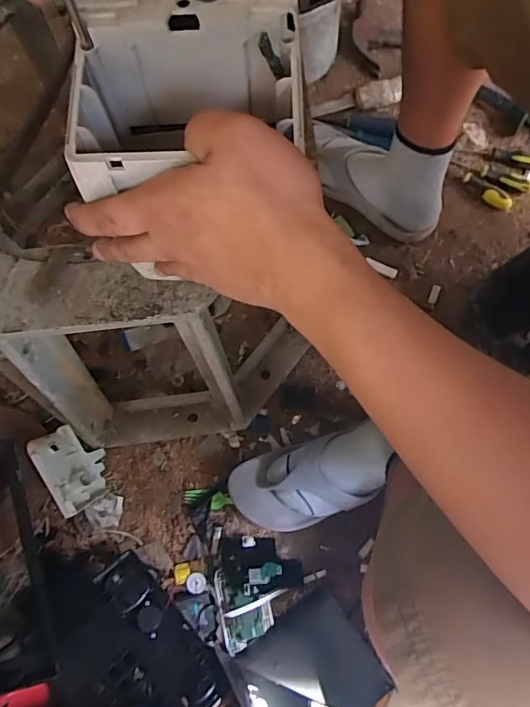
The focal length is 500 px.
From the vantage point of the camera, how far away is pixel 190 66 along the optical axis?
0.28 metres

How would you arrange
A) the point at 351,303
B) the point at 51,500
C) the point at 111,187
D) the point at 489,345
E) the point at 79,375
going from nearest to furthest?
the point at 351,303 → the point at 111,187 → the point at 79,375 → the point at 51,500 → the point at 489,345

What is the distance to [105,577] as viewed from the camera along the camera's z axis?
23.94 inches

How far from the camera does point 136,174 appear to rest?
0.26 metres

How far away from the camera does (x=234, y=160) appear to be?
8.59 inches

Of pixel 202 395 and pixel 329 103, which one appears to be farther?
pixel 329 103

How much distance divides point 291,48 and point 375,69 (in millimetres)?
672

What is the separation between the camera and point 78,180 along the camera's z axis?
258 mm

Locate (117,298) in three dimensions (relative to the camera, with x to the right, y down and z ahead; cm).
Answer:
(-11.6, -4.3, 39.1)

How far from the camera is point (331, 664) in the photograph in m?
0.61

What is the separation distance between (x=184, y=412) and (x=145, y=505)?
0.454 feet

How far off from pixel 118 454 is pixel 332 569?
33.5 cm

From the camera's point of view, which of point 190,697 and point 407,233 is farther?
point 407,233

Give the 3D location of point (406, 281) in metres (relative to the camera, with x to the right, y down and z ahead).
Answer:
(0.218, -0.111, 0.771)

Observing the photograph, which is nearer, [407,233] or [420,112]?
[420,112]

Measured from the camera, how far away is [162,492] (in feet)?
2.30

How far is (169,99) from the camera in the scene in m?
0.30

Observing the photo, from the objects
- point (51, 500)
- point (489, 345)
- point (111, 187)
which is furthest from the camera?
point (489, 345)

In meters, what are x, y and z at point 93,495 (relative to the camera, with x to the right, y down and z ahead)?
(-0.229, 0.190, 0.665)

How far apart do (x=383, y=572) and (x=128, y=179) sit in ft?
0.78

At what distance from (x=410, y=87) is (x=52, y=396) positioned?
1.747 feet

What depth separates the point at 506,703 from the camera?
22.3cm

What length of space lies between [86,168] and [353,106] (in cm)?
70.0
